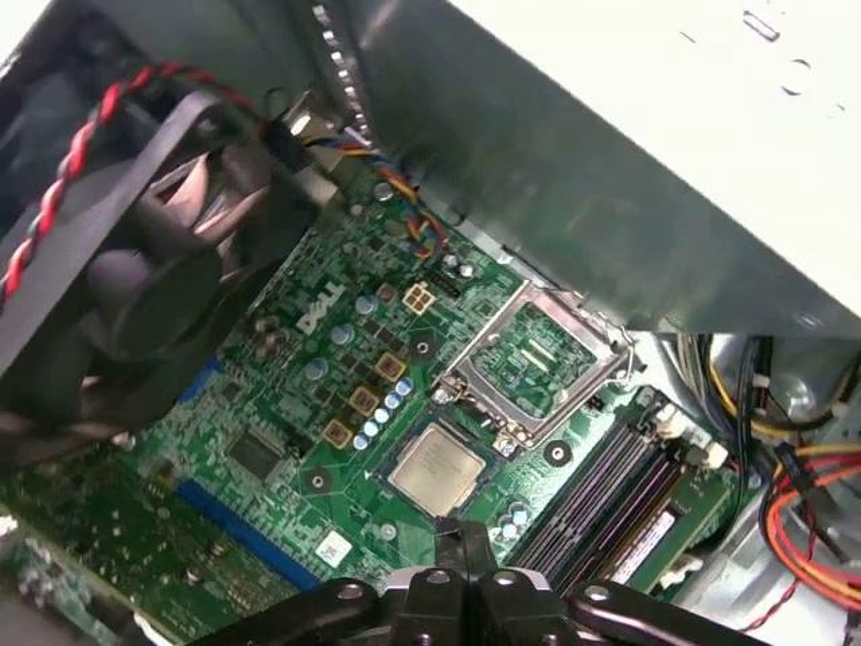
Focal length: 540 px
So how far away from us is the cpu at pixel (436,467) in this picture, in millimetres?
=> 230 millimetres.
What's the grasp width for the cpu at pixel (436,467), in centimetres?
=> 3.2 centimetres.
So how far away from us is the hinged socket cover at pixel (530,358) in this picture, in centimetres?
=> 23.6 centimetres.
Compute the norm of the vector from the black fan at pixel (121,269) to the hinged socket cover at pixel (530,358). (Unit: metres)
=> 0.165 metres.
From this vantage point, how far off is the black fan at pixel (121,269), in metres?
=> 0.120 metres.
